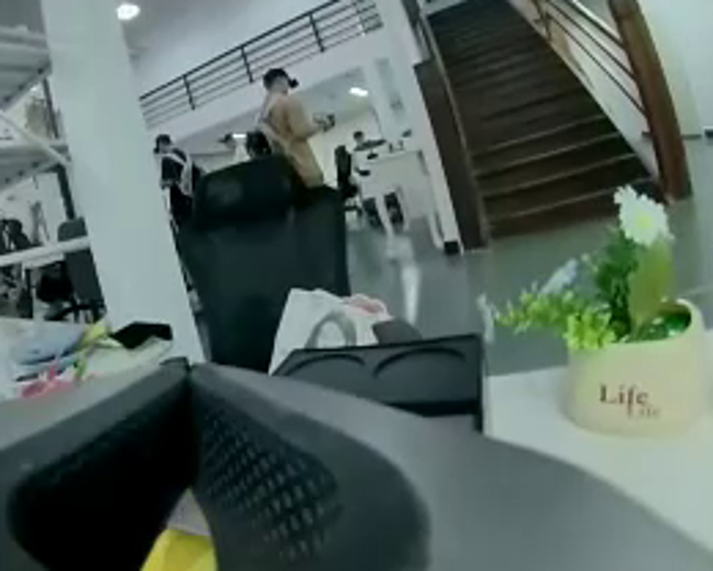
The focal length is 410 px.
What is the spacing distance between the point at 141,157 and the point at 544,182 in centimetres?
271.1

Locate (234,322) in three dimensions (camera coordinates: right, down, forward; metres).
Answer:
(-0.349, 0.118, 1.216)

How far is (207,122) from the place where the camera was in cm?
687.2

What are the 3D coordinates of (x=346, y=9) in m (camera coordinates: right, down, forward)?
(0.126, -4.545, 6.165)

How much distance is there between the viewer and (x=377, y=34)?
6.03 meters

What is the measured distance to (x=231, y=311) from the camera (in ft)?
3.98

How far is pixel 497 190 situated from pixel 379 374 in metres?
3.01

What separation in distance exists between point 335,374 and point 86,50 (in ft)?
4.92

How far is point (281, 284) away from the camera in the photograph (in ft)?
3.98

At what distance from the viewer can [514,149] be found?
3.32m

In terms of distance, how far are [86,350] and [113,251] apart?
0.40 metres

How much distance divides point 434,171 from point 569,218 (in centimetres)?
93.3

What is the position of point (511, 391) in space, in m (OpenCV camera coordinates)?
(0.161, 0.110, 0.463)

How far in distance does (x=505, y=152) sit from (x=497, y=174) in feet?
0.81

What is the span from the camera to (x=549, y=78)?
370.8cm

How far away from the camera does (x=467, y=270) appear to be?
2533 millimetres

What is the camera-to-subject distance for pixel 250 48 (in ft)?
21.25

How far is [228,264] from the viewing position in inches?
47.15
